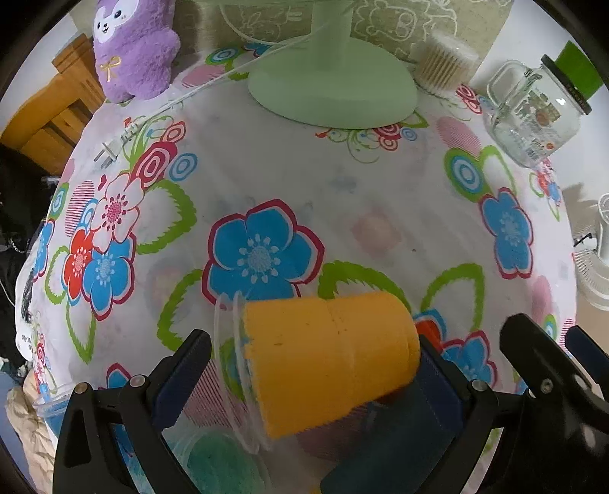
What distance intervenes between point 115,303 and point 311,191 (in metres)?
0.177

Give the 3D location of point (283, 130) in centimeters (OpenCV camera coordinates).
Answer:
(-1.9, -10.9, 16.7)

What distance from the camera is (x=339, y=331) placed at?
0.280 ft

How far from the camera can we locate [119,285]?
0.465ft

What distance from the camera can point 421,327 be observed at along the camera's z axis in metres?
0.140

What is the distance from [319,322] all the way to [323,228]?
0.258 feet

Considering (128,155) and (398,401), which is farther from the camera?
(128,155)

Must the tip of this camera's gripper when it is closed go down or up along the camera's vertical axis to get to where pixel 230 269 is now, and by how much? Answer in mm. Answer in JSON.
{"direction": "up", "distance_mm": 31}

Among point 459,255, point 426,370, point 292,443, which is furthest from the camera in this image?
point 459,255

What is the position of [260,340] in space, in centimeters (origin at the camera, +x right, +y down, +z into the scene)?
(-1.6, 2.7, 7.7)

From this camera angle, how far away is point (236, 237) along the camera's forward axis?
149 millimetres

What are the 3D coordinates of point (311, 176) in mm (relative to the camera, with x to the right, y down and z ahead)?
(4, -63, 158)

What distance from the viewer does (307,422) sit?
0.249 feet

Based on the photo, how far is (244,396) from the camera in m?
0.127

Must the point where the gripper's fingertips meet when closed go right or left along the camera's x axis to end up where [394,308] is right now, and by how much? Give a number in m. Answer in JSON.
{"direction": "right", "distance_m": 0.040}

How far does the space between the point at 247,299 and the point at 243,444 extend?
0.341 feet

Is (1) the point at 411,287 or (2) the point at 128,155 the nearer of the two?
(1) the point at 411,287

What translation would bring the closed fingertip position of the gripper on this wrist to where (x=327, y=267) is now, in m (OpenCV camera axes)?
(0.013, -0.033, 0.016)

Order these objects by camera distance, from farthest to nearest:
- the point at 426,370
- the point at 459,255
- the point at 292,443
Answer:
the point at 459,255
the point at 292,443
the point at 426,370

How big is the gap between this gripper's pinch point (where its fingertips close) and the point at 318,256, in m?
0.044

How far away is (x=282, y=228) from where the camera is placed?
15.1cm

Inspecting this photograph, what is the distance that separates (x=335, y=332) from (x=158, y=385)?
70mm

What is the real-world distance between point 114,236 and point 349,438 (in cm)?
24.0

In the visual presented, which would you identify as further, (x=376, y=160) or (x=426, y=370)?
(x=376, y=160)

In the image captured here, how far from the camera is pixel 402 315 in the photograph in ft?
0.318

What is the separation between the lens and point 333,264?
147 millimetres

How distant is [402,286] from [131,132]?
0.984 ft
